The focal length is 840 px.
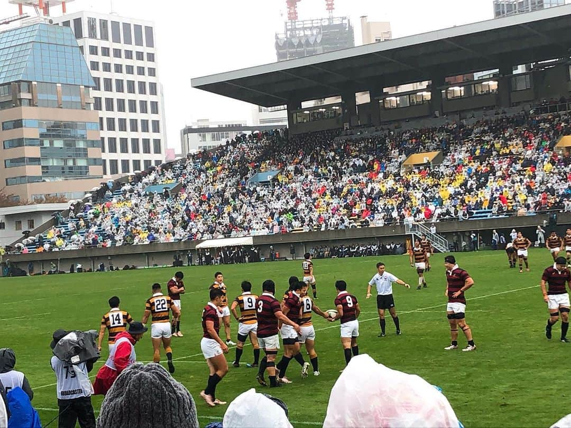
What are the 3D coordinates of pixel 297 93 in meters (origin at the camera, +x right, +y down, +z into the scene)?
(1.06, -10.24, 71.69)

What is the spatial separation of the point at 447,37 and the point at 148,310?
135 feet

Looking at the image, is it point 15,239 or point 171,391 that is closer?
point 171,391

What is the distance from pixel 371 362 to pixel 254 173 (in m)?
65.0

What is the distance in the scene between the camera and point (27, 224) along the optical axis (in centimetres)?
7981

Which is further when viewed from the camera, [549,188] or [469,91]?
[469,91]

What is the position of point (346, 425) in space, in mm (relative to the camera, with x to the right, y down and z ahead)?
(246, 863, 3436)

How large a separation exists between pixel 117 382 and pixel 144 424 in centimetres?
31

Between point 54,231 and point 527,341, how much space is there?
58.9 meters

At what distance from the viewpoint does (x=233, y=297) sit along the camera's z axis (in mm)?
31047

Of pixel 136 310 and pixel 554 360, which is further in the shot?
pixel 136 310

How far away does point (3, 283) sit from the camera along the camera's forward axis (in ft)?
180

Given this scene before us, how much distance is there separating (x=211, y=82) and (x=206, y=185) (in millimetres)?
9507

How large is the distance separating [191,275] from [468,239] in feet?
54.1

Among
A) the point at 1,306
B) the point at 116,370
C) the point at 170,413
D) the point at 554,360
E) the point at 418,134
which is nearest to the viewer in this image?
the point at 170,413

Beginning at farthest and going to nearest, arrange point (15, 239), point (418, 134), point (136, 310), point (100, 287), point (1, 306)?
1. point (15, 239)
2. point (418, 134)
3. point (100, 287)
4. point (1, 306)
5. point (136, 310)

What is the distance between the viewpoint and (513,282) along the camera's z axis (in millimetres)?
29391

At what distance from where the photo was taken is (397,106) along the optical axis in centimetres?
6688

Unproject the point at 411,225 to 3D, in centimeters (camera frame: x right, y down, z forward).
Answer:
(757, 67, 5088)

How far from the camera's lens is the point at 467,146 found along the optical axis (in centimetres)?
5791

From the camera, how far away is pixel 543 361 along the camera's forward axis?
50.6 feet

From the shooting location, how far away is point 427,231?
165ft

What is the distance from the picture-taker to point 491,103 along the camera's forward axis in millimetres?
62000
